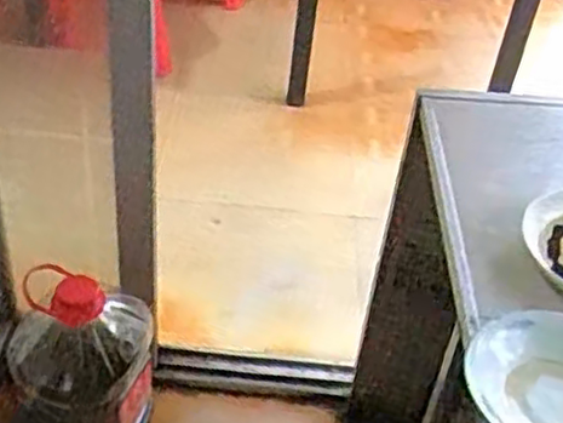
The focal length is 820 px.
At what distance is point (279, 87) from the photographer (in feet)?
8.491

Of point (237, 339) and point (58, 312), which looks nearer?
point (58, 312)

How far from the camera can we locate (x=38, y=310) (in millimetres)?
1217

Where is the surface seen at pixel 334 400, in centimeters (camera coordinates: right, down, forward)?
(9.3, 33.4, 147.9)

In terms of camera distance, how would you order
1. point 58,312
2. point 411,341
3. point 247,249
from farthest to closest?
1. point 247,249
2. point 411,341
3. point 58,312

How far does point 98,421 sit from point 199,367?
0.915 ft

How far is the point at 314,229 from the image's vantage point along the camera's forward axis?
193.0 centimetres

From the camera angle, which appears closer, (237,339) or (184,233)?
(237,339)

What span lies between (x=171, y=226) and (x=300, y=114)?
570 mm

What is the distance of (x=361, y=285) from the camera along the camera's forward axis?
167.9 cm

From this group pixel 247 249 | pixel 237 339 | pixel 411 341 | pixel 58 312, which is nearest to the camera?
pixel 58 312

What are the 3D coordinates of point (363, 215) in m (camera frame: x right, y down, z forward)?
(0.193, 0.008, 1.960)

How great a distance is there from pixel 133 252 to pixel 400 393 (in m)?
0.504

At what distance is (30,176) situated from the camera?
1280 millimetres

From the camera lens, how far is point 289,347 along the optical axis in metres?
1.594

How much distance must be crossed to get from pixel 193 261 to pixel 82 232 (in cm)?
54.0

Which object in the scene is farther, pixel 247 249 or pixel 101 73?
pixel 247 249

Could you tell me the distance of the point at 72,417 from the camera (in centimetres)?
127.6

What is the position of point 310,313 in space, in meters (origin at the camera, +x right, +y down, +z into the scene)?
(0.057, 0.205, 1.669)

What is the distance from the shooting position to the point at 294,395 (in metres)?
1.486

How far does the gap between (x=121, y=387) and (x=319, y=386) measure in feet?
1.308

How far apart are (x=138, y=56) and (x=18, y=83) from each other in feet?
0.650

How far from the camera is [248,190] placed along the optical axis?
79.99 inches
